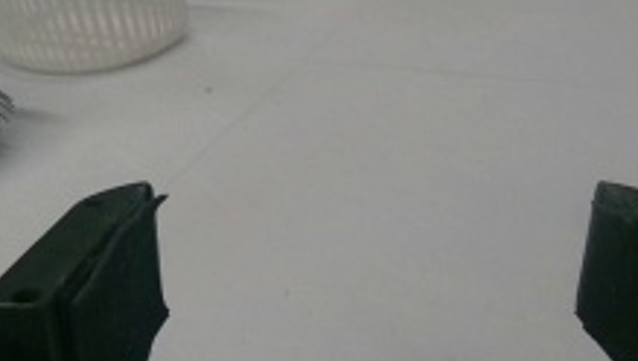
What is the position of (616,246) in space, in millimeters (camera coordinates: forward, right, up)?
(92, 44, -10)

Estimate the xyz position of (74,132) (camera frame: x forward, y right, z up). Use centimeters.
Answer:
(30.8, -11.8, 2.3)

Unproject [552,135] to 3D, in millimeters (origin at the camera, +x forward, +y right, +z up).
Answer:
(269, 99, 19)

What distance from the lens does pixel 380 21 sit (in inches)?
15.75

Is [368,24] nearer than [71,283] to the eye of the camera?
No

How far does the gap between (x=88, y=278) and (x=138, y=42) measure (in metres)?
0.317

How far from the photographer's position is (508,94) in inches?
11.91

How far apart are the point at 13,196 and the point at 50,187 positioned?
1.5 cm

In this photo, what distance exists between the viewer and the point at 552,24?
37.3cm

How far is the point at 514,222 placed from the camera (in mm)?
221

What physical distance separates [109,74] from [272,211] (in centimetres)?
17.7

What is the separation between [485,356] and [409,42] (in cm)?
23.3

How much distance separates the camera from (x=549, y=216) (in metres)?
0.223

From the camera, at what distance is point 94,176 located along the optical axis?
0.271m

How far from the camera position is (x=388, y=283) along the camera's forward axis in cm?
20.1

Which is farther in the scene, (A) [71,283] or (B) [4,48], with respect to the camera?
(B) [4,48]

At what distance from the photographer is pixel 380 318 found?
0.189m

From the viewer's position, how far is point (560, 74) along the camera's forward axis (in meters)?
0.316

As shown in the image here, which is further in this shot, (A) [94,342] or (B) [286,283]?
(B) [286,283]

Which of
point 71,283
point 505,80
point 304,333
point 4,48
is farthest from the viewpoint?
point 4,48

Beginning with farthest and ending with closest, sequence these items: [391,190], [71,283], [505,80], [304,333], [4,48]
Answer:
[4,48], [505,80], [391,190], [304,333], [71,283]

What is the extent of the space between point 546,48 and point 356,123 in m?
0.126

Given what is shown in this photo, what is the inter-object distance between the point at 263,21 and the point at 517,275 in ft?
0.902
